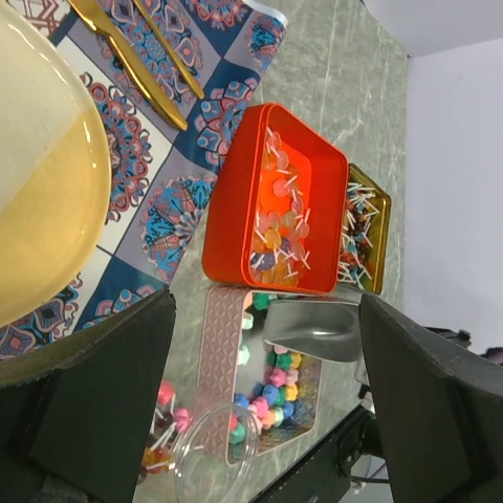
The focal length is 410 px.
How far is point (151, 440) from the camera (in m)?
0.346
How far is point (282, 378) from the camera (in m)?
0.506
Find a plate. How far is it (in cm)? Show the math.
Pixel: (30, 177)
Edge pixels: (29, 25), (29, 311)
Size in pixels = 311 − 25 = 286 px
True size ≈ 18.3 cm
Distance from the camera = focal length × true size ÷ size in pixels = 410 × 18.3 ÷ 286 = 26.2 cm
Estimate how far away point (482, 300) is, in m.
0.886
